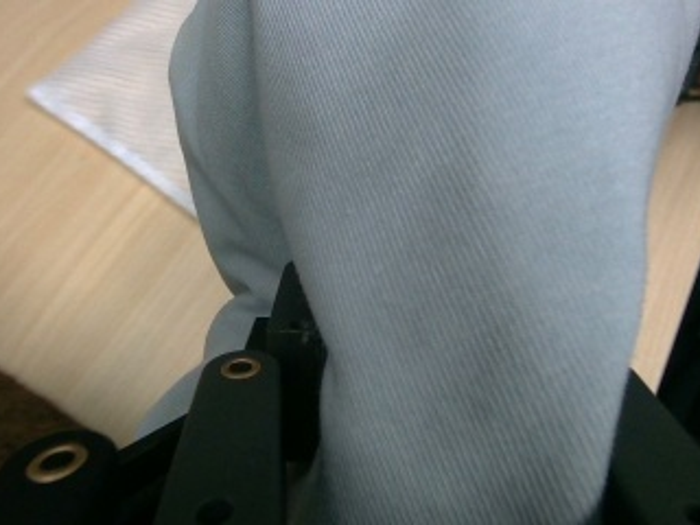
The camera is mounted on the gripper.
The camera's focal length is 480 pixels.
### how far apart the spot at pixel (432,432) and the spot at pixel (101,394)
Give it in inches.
Around 11.3 in, point to point.

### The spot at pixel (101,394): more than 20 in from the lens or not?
Nope

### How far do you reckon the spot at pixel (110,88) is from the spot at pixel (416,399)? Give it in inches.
Just about 15.3 in.

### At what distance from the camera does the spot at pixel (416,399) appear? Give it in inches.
The camera is 2.6 in from the spot at pixel (416,399).

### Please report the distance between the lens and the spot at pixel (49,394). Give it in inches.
I'd estimate 11.5 in.

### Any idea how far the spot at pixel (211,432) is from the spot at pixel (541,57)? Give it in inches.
It comes to 2.6 in.

